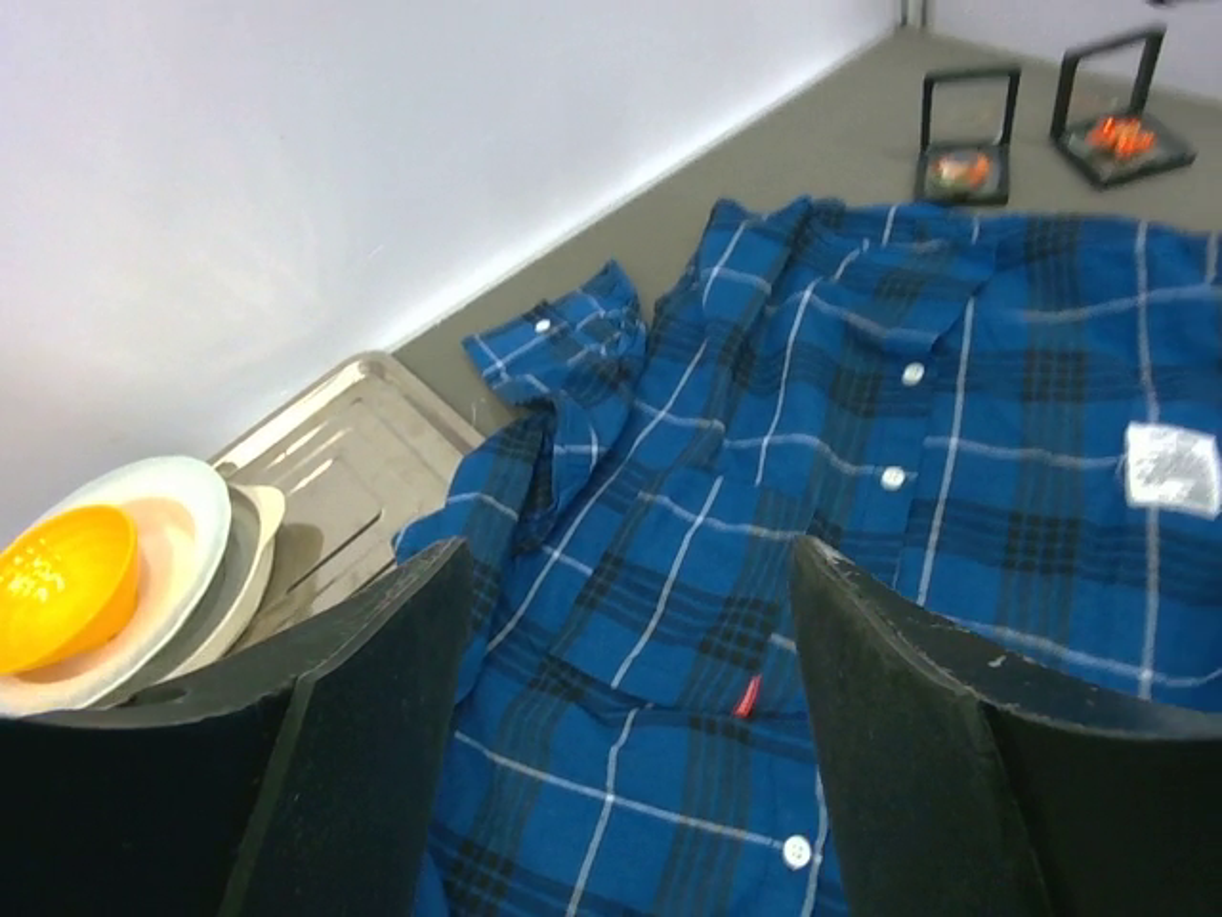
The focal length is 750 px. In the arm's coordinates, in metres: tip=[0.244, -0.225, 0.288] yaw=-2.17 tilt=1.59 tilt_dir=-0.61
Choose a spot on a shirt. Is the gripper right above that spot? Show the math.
Shirt: at (951, 396)
Spot straight below the gripper: (768, 869)
Gap right in the image ≈ 0.150 m
Gap up in the image ≈ 0.262 m
Image right, in the arm's axes = (cos(yaw), sin(yaw)) = (cos(-2.17), sin(-2.17)) = (-0.564, -0.826)
Image up, in the arm's axes = (-sin(yaw), cos(yaw)) = (0.826, -0.564)
Move = gap right × image right + gap up × image up = 0.150 × (-0.564, -0.826) + 0.262 × (0.826, -0.564) = (0.132, -0.272) m
New position = tip + move = (0.244, -0.225) + (0.132, -0.272) = (0.376, -0.497) m
Distance to move = √(0.132² + (-0.272)²) = 0.302 m
Lined up (within 0.02 m)? 0.302 ≥ 0.02, so no
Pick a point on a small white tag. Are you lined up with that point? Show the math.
Small white tag: at (1173, 469)
Spot straight below the gripper: (768, 869)
Gap right in the image ≈ 0.242 m
Gap up in the image ≈ 0.179 m
Image right, in the arm's axes = (cos(yaw), sin(yaw)) = (cos(-2.17), sin(-2.17)) = (-0.564, -0.826)
Image up, in the arm's axes = (-sin(yaw), cos(yaw)) = (0.826, -0.564)
Move = gap right × image right + gap up × image up = 0.242 × (-0.564, -0.826) + 0.179 × (0.826, -0.564) = (0.011, -0.301) m
New position = tip + move = (0.244, -0.225) + (0.011, -0.301) = (0.255, -0.526) m
Distance to move = √(0.011² + (-0.301)²) = 0.301 m
Lined up (within 0.02 m)? 0.301 ≥ 0.02, so no
